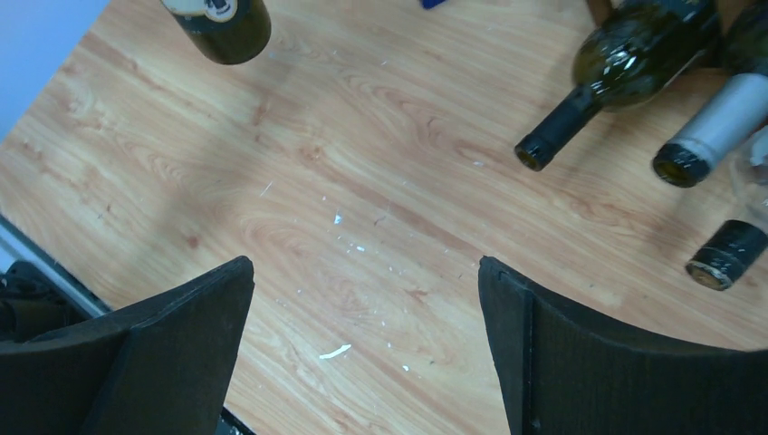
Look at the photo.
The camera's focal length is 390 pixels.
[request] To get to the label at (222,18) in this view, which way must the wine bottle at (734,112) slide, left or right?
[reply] left
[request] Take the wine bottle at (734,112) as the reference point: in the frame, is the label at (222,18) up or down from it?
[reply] up
